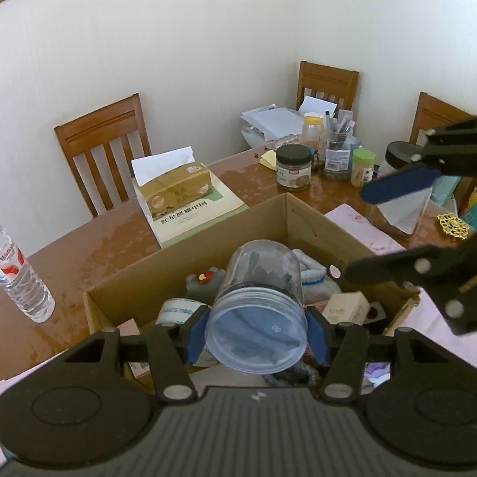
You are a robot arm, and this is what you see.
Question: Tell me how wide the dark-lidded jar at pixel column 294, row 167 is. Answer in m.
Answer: About 0.069 m, judging by the image.

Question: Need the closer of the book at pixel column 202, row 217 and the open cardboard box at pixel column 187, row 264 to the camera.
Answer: That would be the open cardboard box.

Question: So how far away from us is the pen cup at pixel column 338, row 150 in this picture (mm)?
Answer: Close to 519 mm.

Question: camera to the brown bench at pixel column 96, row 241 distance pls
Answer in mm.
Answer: Roughly 479 mm.

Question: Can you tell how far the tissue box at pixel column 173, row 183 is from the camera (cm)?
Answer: 45.8 cm, roughly.

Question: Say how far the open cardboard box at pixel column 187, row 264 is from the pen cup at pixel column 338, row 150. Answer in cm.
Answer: Roughly 38.4 cm.

